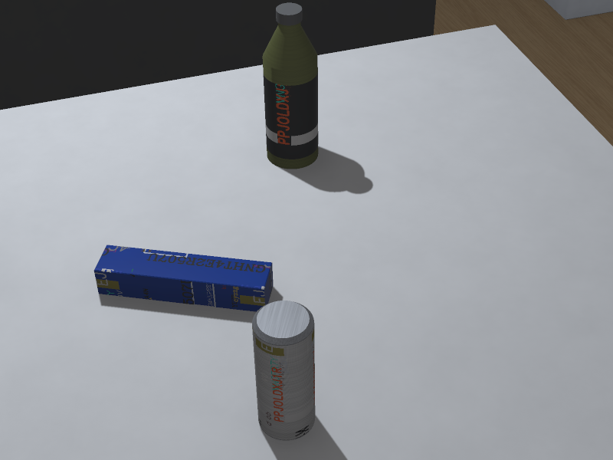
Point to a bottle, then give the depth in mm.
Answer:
(290, 92), 1154 mm

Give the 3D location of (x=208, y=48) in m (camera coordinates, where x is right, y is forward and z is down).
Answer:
(-0.164, 1.649, -0.303)

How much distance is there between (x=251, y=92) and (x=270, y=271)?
40.1 centimetres

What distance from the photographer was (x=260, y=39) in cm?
166.9

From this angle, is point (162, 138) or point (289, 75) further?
point (162, 138)

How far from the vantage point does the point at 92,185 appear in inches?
47.41

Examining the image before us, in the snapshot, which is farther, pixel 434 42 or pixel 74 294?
pixel 434 42

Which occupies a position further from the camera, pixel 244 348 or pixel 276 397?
pixel 244 348

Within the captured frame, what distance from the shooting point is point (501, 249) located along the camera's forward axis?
1.106 meters

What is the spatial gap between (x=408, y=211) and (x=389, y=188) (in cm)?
4.7

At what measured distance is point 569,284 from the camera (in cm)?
106.0

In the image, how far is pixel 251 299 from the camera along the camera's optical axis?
3.355 ft

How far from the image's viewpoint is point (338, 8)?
5.504 ft

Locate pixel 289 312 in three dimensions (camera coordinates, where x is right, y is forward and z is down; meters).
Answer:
(-0.015, 0.844, 0.070)

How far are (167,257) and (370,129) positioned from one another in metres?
0.371

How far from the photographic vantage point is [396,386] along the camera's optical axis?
955 millimetres

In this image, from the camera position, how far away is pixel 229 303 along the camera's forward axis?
1033mm

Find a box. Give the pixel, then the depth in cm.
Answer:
[184,277], 102.4 cm

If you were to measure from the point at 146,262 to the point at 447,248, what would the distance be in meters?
0.334
